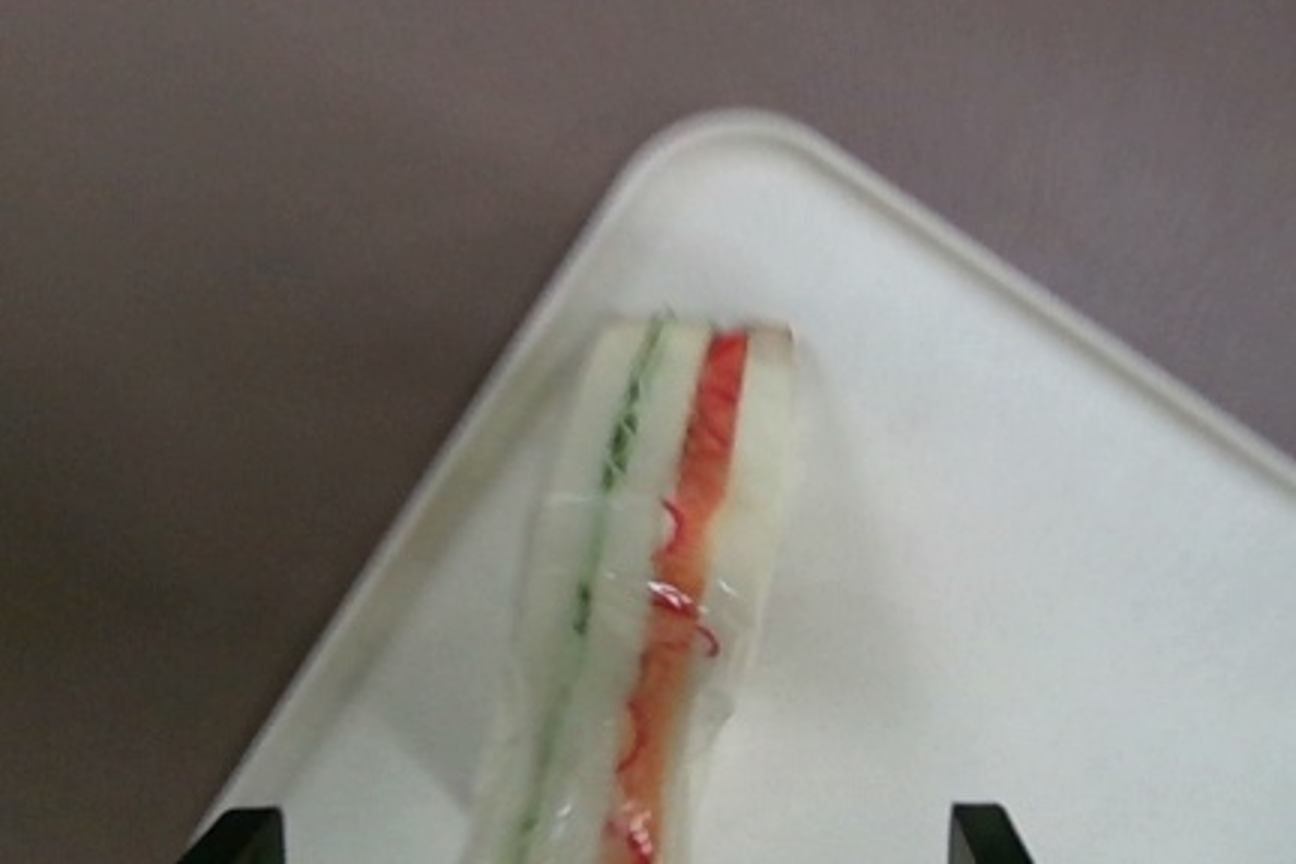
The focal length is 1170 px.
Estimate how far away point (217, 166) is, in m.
0.291
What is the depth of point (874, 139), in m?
0.285
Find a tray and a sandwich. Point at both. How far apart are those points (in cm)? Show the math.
Tray: at (1162, 703), depth: about 29.3 cm
Sandwich: at (625, 661), depth: about 22.6 cm
Difference across the image: about 13.0 cm
Depth difference = 29.3 - 22.6 = 6.7 cm
Total distance = sqrt(difference across the image^2 + depth difference^2) = sqrt(13.0^2 + 6.7^2) = 14.6 cm
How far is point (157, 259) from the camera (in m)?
0.293
